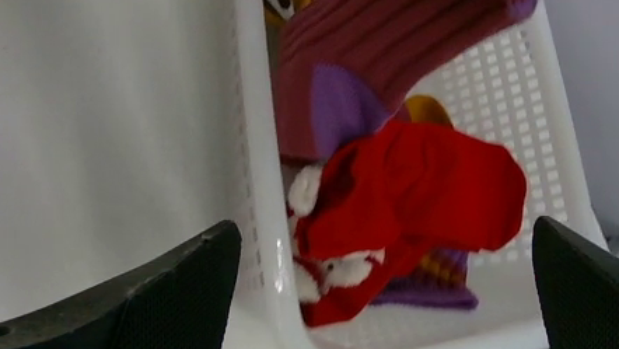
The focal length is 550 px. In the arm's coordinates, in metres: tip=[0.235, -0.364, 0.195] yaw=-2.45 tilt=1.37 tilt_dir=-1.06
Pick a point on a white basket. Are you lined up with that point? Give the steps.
White basket: pixel (245, 105)
Where the gripper would land if lowered straight down: (139, 311)
Gap right in the image ≈ -0.005 m (as if seen from straight overhead; perspective puts the point's pixel right of the landing spot)
Gap up in the image ≈ 0.071 m
Image right, in the arm's axes = (cos(yaw), sin(yaw)) = (cos(-2.45), sin(-2.45)) = (-0.770, -0.638)
Image up, in the arm's axes = (-sin(yaw), cos(yaw)) = (0.638, -0.770)
Move = gap right * image right + gap up * image up = -0.005 * (-0.770, -0.638) + 0.071 * (0.638, -0.770) = (0.049, -0.051) m
New position = tip + move = (0.235, -0.364) + (0.049, -0.051) = (0.284, -0.415) m
Length of the move = sqrt(0.049^2 + (-0.051)^2) = 0.071 m
Lined up (within 0.02 m)? 0.071 >= 0.02, so no
